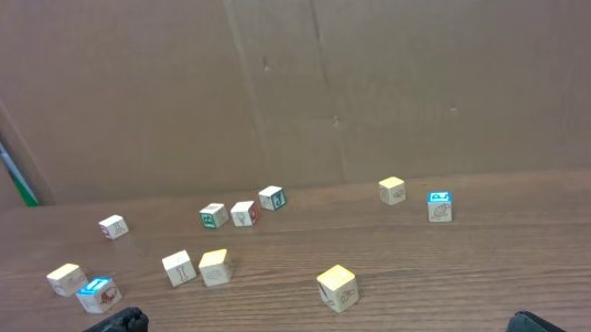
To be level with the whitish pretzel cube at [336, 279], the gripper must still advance 0.219 m.
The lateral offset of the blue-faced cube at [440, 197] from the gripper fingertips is 0.134 m to the right.
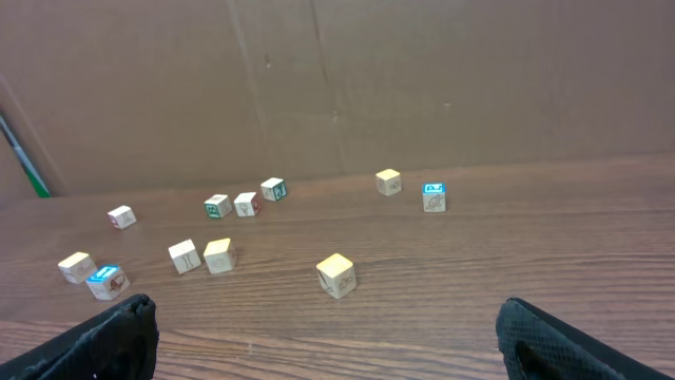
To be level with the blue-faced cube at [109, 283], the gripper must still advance 0.261 m.
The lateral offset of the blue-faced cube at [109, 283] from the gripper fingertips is 0.282 m to the left.
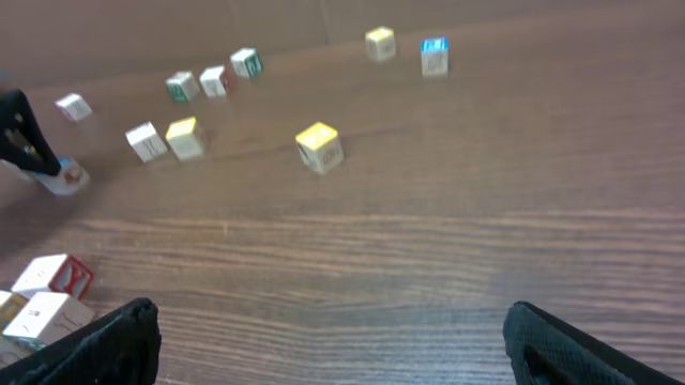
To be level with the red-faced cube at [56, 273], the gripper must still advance 0.133 m.
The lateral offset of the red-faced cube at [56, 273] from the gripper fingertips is 0.211 m to the left.
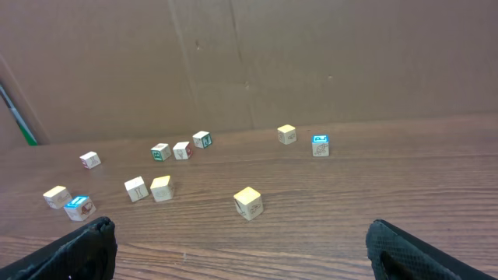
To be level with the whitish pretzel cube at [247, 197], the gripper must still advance 0.219 m.
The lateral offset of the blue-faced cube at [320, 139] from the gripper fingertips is 0.134 m to the right.
